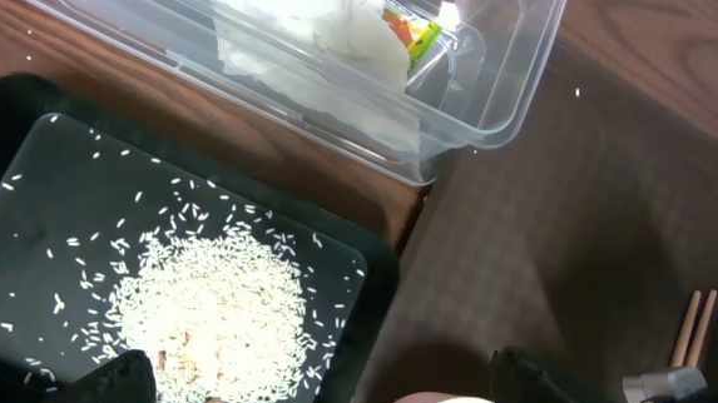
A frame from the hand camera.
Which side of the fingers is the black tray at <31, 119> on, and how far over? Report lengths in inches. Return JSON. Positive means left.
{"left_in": 7.5}
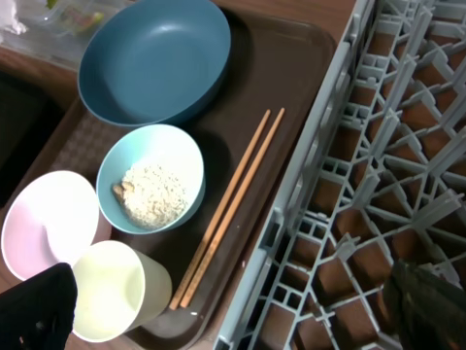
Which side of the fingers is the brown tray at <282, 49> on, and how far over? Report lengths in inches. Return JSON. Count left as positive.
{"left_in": -2.8}
